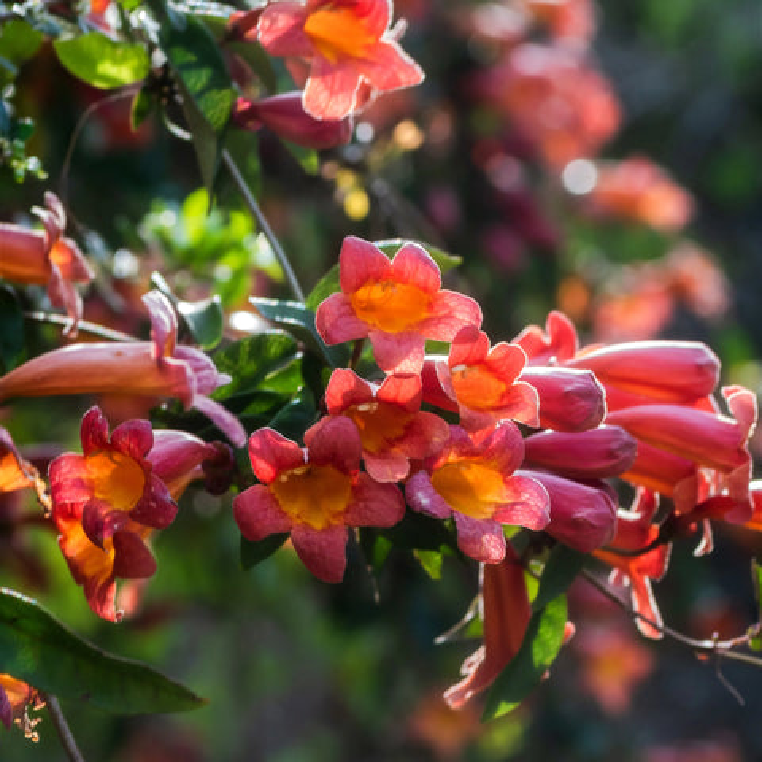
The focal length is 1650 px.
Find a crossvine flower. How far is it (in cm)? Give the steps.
Location: (315, 494)
Edge pixels: (251, 464), (389, 526)
Span in the image = sqrt((389 - 251)**2 + (526 - 464)**2) = 151 px
True span ~ 3.3 cm
Depth = focal length * true span / span in the image = 1650 * 3.3 / 151 = 36.1 cm
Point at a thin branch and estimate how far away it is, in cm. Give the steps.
Location: (262, 224)
Edge pixels: (223, 150), (304, 300)
Span in the image = sqrt((304 - 223)**2 + (300 - 150)**2) = 170 px
True span ~ 4.6 cm
Depth = focal length * true span / span in the image = 1650 * 4.6 / 170 = 44.6 cm
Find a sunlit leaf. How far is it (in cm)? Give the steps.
Location: (529, 659)
Edge pixels: (488, 719), (565, 597)
Span in the image = sqrt((565 - 488)**2 + (719 - 597)**2) = 144 px
True span ~ 3.6 cm
Depth = focal length * true span / span in the image = 1650 * 3.6 / 144 = 41.2 cm
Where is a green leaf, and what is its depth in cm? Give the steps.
Location: (199, 86)
Edge pixels: (181, 15), (211, 196)
Span in the image = sqrt((211 - 181)**2 + (196 - 15)**2) = 183 px
True span ~ 4.8 cm
Depth = focal length * true span / span in the image = 1650 * 4.8 / 183 = 43.3 cm
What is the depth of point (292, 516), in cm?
36.5
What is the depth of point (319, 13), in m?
0.416
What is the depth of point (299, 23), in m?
0.412
